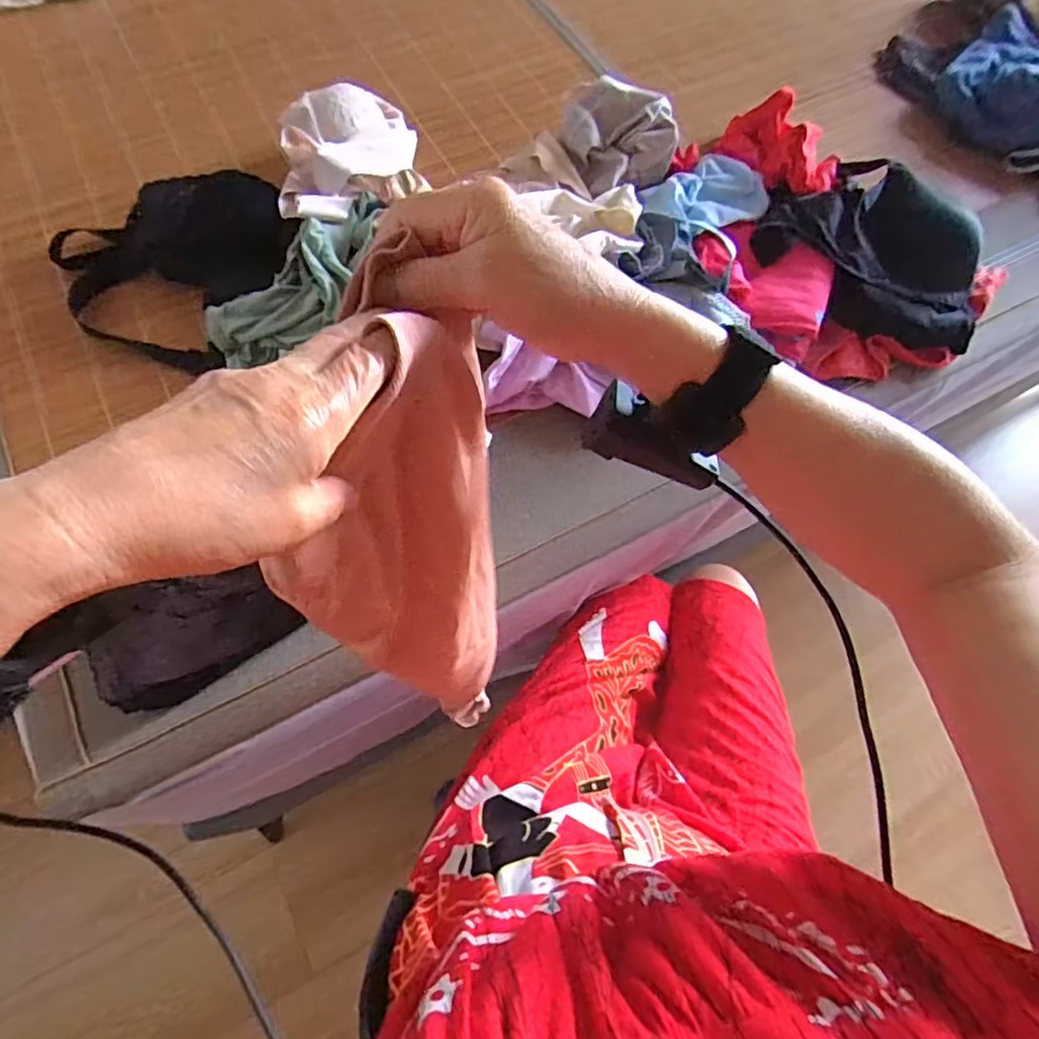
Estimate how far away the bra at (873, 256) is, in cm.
68.3
